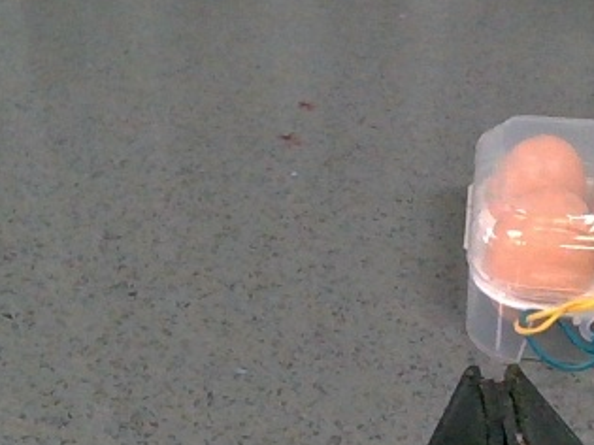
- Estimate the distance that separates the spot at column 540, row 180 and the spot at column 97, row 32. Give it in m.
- About 0.406 metres.
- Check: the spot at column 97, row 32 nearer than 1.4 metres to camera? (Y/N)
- Y.
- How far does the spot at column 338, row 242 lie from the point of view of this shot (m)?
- About 0.358 metres.
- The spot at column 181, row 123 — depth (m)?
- About 0.464 metres.
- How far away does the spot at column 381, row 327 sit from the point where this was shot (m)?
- About 0.307 metres.
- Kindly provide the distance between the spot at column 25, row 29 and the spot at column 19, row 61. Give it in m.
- About 0.066 metres.
